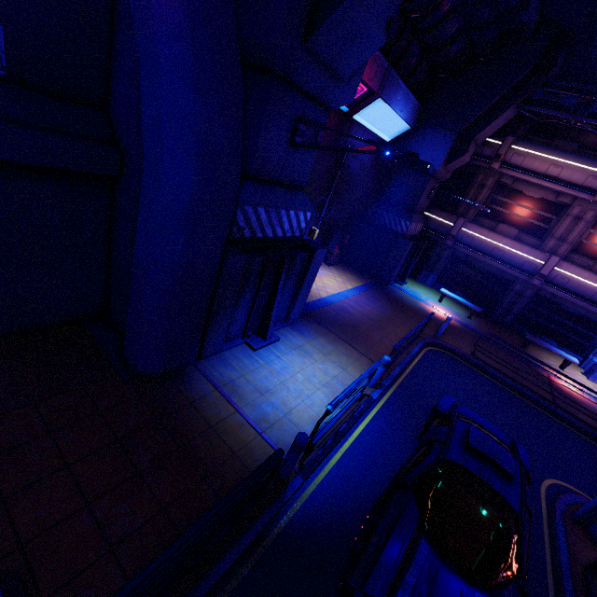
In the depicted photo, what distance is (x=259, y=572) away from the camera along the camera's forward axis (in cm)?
429

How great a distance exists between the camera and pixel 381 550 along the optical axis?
4.07 metres

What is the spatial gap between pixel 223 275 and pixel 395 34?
37.1ft

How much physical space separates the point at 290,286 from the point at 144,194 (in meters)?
4.90

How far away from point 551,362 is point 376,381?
13324mm

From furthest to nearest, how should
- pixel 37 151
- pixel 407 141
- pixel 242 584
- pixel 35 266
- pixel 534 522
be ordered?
1. pixel 407 141
2. pixel 534 522
3. pixel 35 266
4. pixel 37 151
5. pixel 242 584

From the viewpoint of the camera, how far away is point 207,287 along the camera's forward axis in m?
6.02

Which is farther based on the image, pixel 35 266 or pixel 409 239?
pixel 409 239

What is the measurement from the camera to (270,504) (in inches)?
195

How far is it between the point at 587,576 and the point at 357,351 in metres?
6.62

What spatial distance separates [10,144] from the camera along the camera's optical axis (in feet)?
14.5

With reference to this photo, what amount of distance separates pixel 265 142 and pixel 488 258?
1663 cm

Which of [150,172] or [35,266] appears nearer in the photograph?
[150,172]

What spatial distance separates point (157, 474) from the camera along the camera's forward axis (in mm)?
4754

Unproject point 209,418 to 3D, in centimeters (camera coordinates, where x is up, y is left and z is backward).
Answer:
(-238, 177, -594)

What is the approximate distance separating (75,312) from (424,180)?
16.5m

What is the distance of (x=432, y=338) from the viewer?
517 inches

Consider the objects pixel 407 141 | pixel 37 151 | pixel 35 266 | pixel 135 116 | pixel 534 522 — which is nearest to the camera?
pixel 37 151

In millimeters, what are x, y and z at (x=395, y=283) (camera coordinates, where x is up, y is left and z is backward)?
(951, -6026, -18453)

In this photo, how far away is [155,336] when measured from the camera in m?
5.82

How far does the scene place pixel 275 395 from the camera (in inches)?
278

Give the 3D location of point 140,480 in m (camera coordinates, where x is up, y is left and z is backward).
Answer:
(-2.81, 2.44, -4.60)
